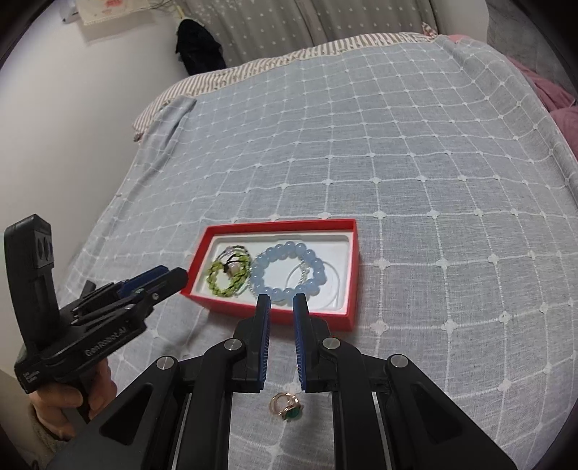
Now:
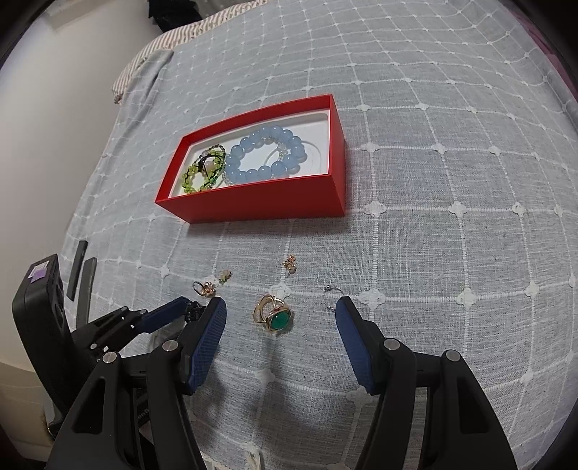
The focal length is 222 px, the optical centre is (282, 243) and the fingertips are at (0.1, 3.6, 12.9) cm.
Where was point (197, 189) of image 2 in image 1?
[222, 290]
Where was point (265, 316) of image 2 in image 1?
[279, 409]
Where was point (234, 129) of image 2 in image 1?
[259, 233]
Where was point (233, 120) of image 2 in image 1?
[258, 224]
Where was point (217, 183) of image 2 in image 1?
[241, 288]
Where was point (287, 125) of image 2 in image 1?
[310, 241]
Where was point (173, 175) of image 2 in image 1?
[198, 265]
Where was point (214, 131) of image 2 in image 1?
[239, 230]
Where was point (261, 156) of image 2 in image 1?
[284, 269]
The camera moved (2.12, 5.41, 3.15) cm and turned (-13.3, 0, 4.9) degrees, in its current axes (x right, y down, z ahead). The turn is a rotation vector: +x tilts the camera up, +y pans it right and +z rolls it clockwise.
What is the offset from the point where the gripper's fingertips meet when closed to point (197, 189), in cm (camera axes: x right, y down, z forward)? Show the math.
Same point in image 1: (222, 290)
Lens distortion: too large to triangulate
Depth by eye ≈ 20.7 cm
Right of the camera ≈ -8.6 cm
Down from the camera ≈ -5.4 cm
From the fingertips = (right, down, depth) - fingertips = (-8.6, -5.4, 20.7) - (0.1, 3.6, 12.9) = (-8.7, -9.0, 7.8) cm
Is that point where the fingertips would close? no
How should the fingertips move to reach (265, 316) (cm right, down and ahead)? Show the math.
Same point in image 1: (279, 409)
Lens distortion: too large to triangulate
Depth by eye ≈ 16.9 cm
Right of the camera ≈ -1.4 cm
Down from the camera ≈ 5.8 cm
From the fingertips = (right, down, depth) - fingertips = (-1.4, 5.8, 16.9) - (0.1, 3.6, 12.9) = (-1.5, 2.2, 4.0) cm
Is that point where the fingertips would close? no
